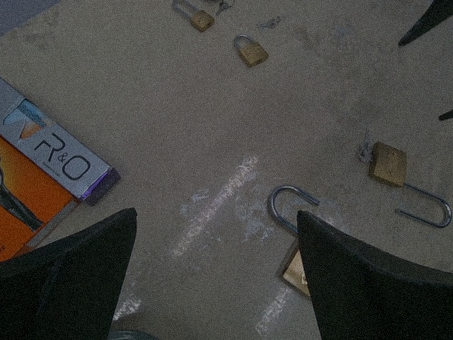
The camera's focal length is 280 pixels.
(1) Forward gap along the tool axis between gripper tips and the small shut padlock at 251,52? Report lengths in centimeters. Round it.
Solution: 34
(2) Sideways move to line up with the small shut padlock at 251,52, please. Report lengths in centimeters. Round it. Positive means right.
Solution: 4
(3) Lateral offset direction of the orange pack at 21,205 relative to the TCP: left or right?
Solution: left
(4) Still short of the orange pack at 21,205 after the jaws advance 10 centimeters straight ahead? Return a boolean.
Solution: False
